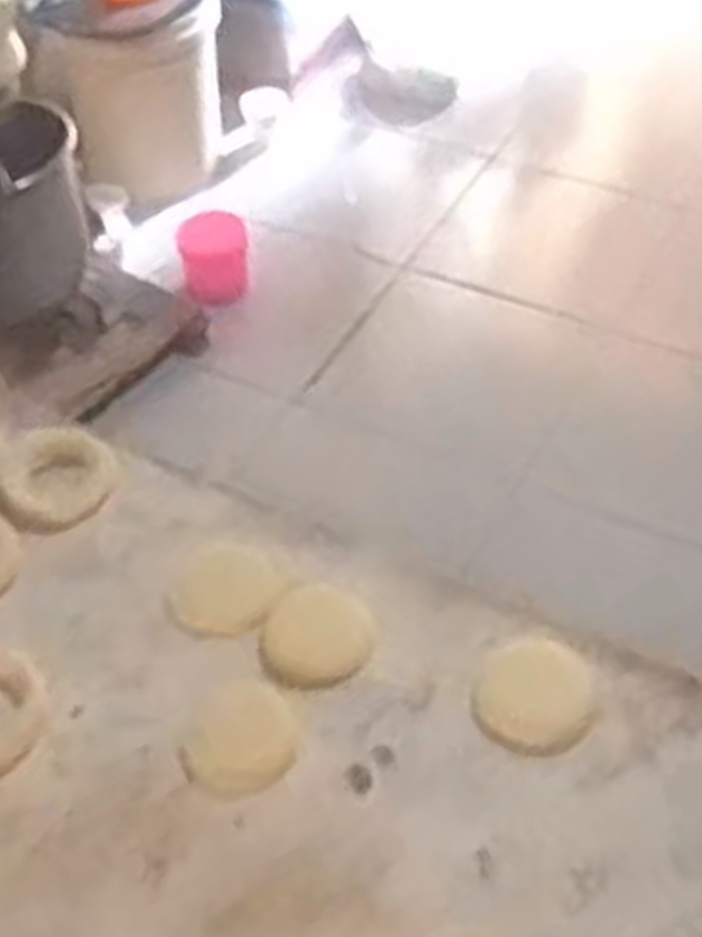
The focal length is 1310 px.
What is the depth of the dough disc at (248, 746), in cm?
61.9
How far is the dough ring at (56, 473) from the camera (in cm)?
74.0
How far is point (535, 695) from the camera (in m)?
0.623
